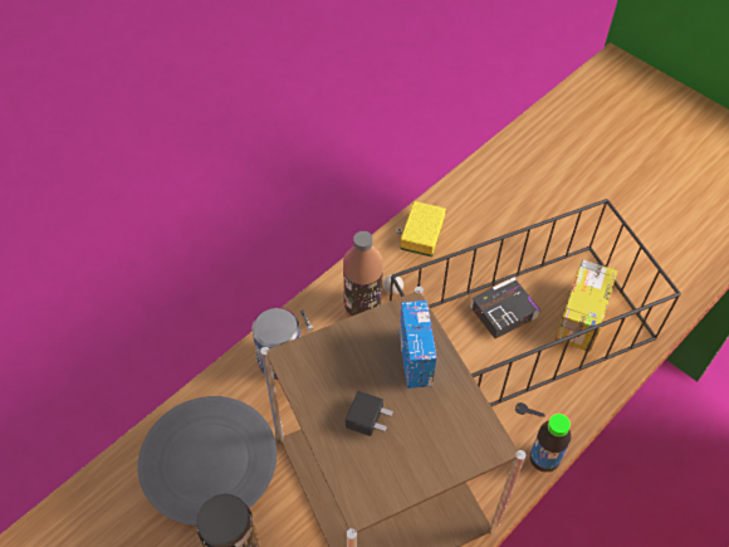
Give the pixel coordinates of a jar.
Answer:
(228, 535)

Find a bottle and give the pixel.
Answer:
[551, 443]

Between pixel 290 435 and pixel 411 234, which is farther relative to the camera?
pixel 411 234

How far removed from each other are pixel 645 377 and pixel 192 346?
1.401 metres

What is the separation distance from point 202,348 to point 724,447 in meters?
1.441

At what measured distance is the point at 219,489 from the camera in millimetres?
1312

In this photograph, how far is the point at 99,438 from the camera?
229.7cm

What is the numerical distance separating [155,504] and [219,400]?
189 mm

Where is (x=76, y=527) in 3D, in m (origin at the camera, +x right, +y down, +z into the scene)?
(-0.425, 0.374, 1.281)

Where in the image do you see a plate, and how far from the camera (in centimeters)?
(206, 457), 134.2 centimeters

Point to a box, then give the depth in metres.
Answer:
(504, 307), 1.477 metres

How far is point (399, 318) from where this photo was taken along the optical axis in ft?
3.844

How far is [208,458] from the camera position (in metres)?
1.341

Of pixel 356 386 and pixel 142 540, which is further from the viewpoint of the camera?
pixel 142 540

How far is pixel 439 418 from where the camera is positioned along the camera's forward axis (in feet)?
3.563

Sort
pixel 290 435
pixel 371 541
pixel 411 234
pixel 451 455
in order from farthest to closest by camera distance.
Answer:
pixel 411 234, pixel 290 435, pixel 371 541, pixel 451 455

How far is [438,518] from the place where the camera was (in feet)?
4.213

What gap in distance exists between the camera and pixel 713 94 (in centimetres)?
180.7

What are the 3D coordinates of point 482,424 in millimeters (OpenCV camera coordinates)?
(147, 188, 1081)

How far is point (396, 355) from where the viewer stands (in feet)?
3.735

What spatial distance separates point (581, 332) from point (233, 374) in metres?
0.563
